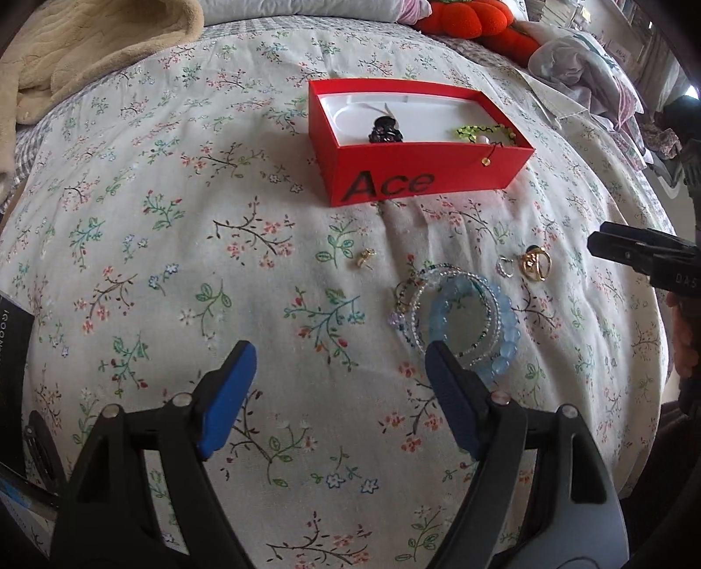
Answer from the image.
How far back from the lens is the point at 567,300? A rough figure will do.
0.17 m
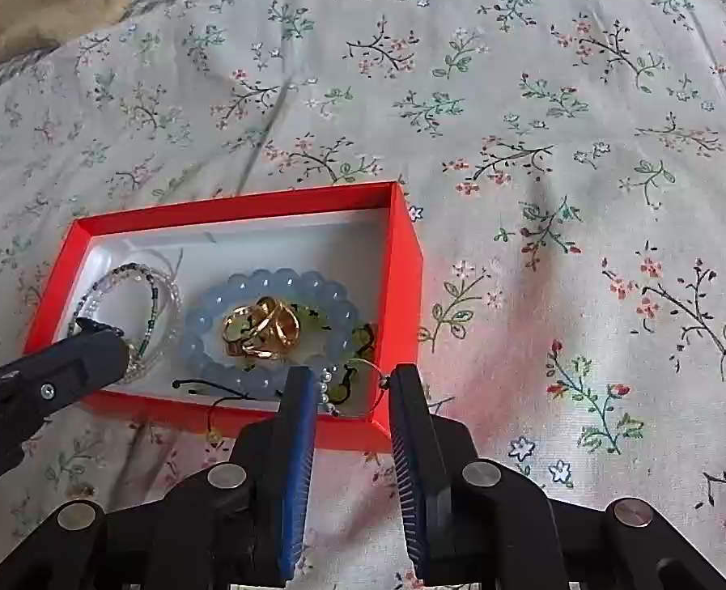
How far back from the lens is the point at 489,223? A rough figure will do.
0.23 m
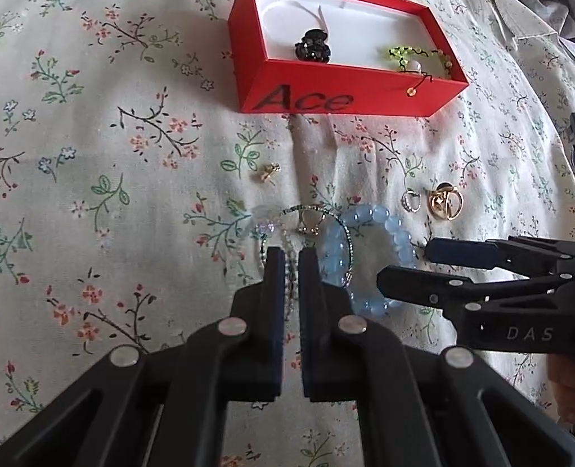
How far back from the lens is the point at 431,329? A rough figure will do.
0.21 m
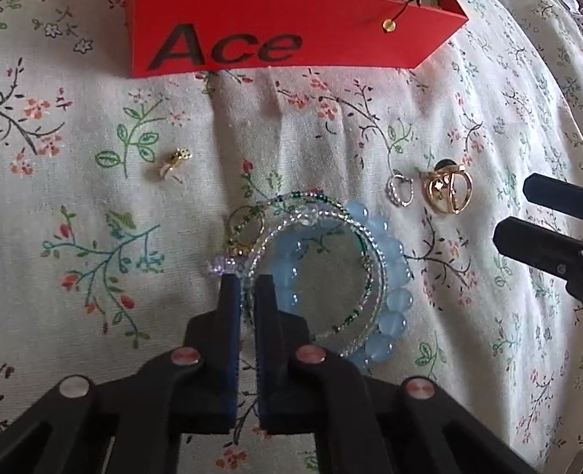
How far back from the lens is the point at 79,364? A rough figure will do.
0.10 m
